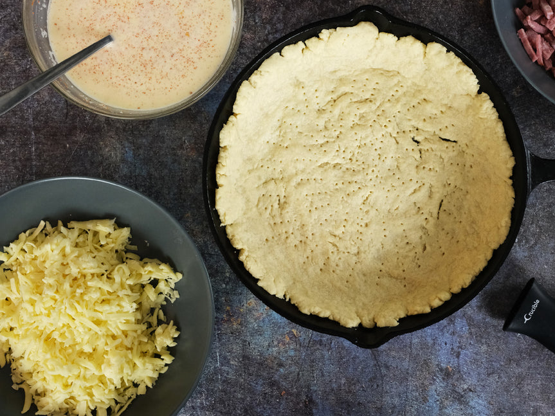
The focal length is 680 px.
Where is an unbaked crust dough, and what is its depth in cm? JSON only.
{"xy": [363, 175], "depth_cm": 56.0}
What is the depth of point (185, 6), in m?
0.536
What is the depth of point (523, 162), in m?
0.528
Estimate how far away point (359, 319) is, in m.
0.542
